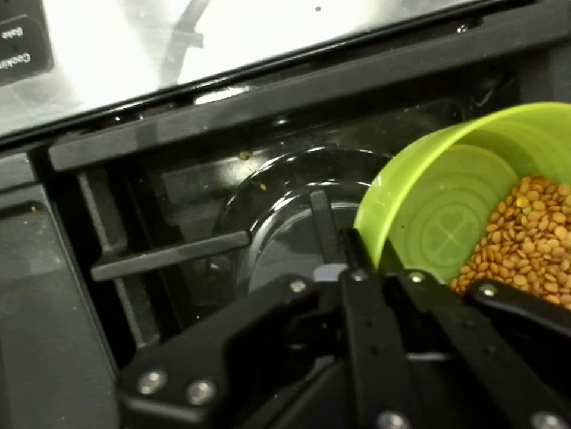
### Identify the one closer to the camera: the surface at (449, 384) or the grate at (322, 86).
The surface at (449, 384).

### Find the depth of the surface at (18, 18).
Approximately 9.2 inches.

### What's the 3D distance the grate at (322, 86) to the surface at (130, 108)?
Approximately 4.1 inches.

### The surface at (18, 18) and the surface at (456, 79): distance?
Approximately 9.5 inches.

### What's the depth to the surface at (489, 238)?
Approximately 8.2 inches.

